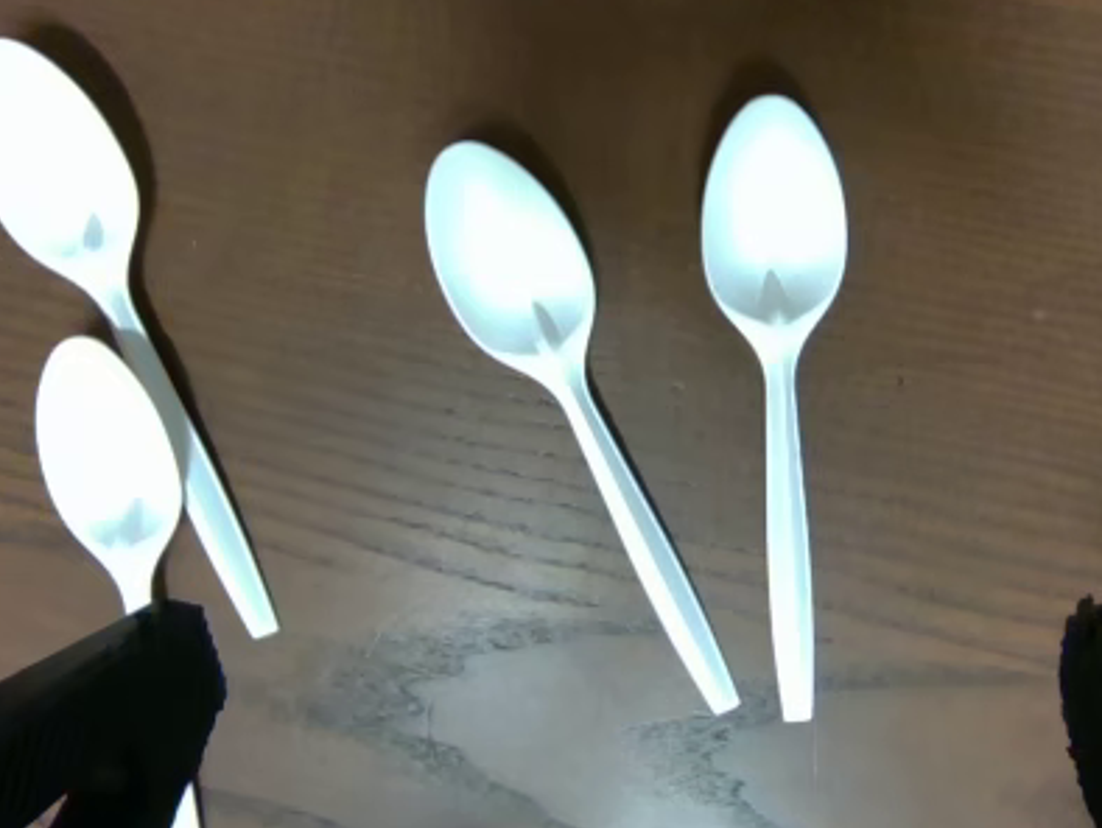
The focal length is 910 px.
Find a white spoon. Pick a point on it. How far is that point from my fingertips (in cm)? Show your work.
Where the fingertips would meet: at (619, 653), depth ≈ 9.5 cm
White spoon: at (102, 437), depth ≈ 23.6 cm
Forward = object depth − fingertip depth = 23.6 − 9.5 = 14.1 cm
Right of the fingertips ≈ -13.7 cm
Down from the fingertips ≈ -0.6 cm
Straight-line distance = √(forward² + right² + down²) = √(14.1² + (-13.7)² + (-0.6)²) = 19.7 cm
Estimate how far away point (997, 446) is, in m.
0.247
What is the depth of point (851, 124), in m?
0.242
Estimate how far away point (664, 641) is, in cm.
25.0
